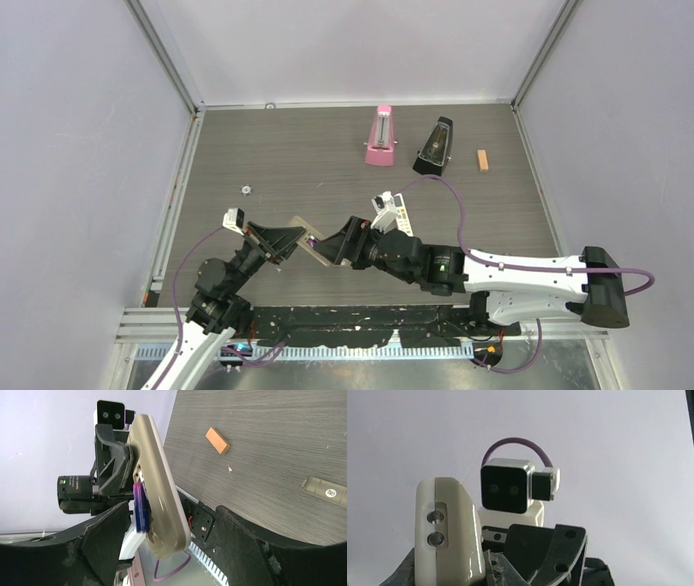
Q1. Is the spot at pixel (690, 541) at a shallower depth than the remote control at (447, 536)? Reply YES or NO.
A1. NO

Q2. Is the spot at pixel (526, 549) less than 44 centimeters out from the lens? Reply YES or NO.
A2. YES

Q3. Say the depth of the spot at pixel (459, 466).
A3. 85.4 centimeters

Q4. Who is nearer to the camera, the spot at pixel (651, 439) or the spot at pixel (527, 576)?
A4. the spot at pixel (527, 576)

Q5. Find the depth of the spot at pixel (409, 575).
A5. 11.1 centimeters

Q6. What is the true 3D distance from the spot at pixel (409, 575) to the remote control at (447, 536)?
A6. 1.9 centimeters

